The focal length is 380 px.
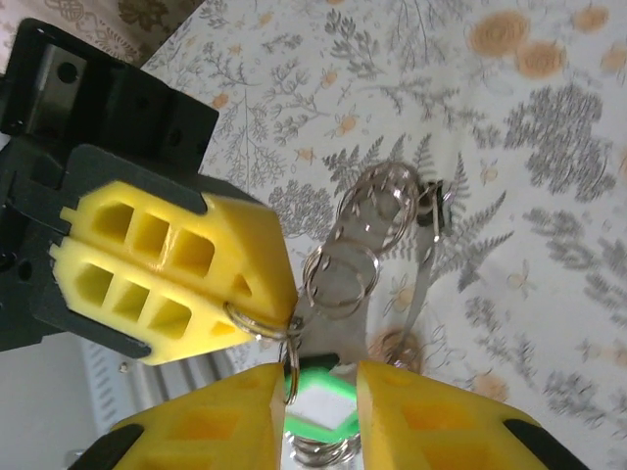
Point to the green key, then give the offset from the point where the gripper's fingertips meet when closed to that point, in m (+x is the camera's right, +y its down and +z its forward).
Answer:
(313, 390), offset (-0.002, 0.009, 0.017)

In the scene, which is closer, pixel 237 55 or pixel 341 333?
pixel 341 333

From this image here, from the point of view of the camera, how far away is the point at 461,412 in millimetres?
66

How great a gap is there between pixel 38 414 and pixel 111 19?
1.670 feet

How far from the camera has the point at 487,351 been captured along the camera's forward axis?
22.5 cm

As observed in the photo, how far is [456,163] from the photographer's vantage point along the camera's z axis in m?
0.270

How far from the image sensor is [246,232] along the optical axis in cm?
10.1

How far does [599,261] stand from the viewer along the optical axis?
213 mm

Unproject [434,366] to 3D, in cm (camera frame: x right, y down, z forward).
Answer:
(7.3, 8.2, 23.6)

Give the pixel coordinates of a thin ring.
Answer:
[258, 324]

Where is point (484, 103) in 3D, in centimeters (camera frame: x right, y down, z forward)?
(12.1, -9.5, 27.4)

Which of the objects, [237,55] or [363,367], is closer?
[363,367]

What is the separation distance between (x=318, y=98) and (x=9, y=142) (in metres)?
0.276

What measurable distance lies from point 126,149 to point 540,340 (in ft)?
0.748

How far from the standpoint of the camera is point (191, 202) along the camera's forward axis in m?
0.098

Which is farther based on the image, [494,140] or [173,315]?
[494,140]

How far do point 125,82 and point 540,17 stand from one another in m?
0.291

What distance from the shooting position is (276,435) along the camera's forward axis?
0.078 meters

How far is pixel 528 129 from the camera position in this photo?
0.254m
